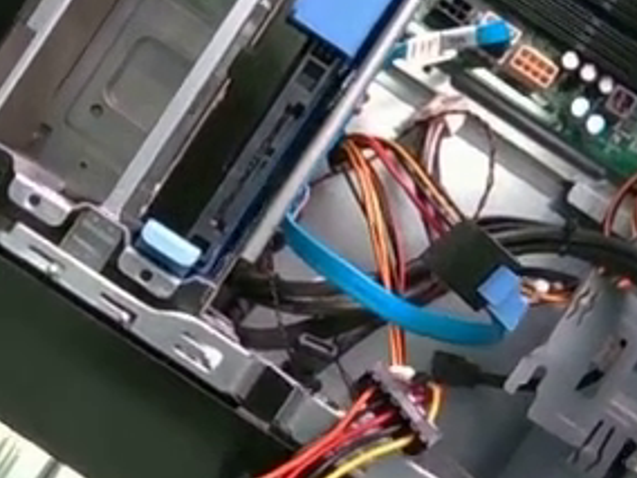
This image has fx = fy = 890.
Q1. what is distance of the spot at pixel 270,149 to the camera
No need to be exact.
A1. Looks like 24 centimeters.

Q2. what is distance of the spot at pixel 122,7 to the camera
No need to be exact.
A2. Looks like 38 centimeters.

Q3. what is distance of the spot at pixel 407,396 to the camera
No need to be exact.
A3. Looks like 23 centimeters.

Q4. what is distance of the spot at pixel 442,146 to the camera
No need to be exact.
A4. Looks like 40 centimeters.

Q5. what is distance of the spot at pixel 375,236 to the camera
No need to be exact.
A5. Looks like 32 centimeters.

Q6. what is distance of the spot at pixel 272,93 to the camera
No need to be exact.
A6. Looks like 24 centimeters.

